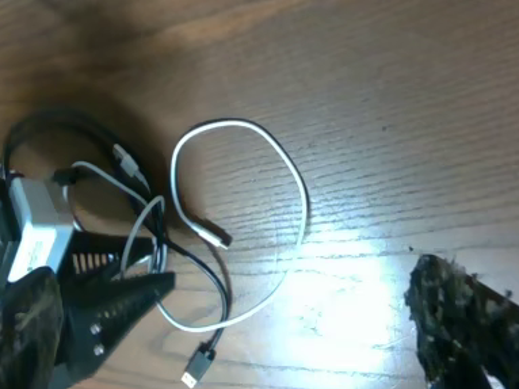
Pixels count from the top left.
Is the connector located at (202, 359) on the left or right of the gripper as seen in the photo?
Left
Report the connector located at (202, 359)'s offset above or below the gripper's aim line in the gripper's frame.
0.230 m down
